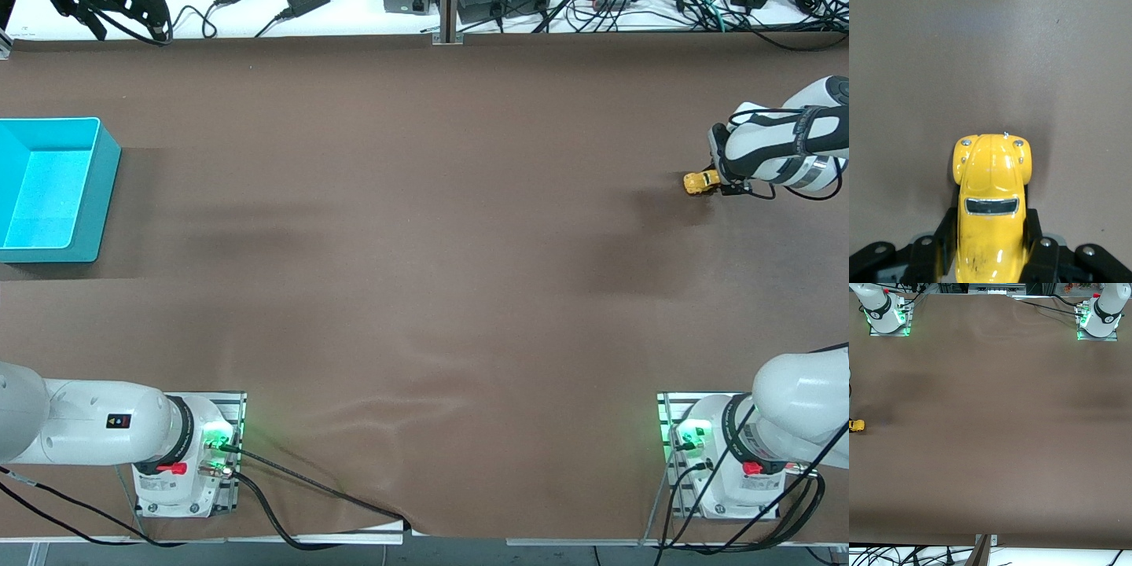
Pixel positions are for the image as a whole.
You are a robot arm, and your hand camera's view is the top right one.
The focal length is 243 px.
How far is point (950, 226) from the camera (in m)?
0.13
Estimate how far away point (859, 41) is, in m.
0.14
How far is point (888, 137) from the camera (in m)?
0.15
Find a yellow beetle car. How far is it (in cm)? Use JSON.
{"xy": [990, 202], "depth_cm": 12.4}
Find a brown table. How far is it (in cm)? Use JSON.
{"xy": [1108, 77], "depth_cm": 16.2}
